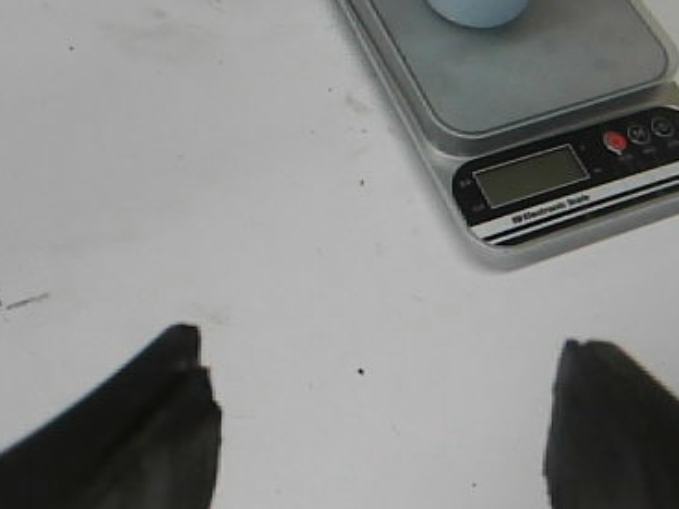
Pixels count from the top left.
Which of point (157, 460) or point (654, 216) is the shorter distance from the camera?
point (157, 460)
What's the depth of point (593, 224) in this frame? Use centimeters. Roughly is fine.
41
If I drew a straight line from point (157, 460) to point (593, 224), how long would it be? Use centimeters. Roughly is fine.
35
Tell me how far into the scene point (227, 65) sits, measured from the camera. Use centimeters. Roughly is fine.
47
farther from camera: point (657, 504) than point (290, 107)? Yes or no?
no
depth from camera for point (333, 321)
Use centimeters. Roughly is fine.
40
